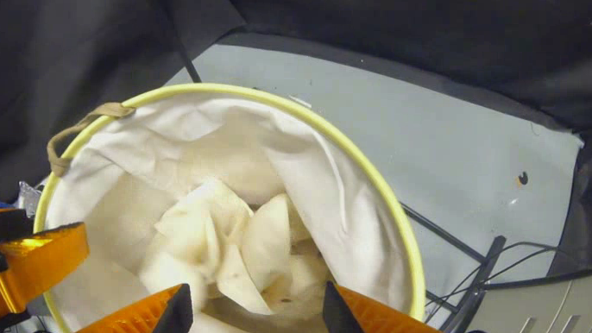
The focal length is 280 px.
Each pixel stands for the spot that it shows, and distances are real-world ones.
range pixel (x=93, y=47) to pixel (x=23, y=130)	353 mm
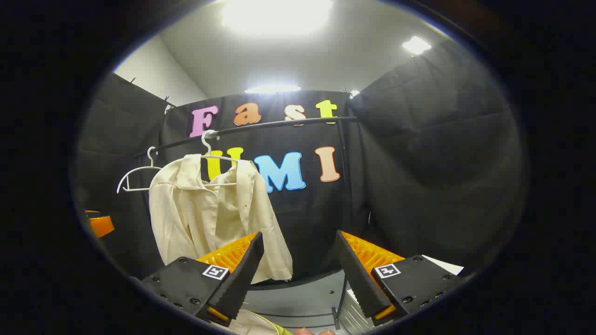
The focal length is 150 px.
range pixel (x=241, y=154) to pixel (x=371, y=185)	1020 mm
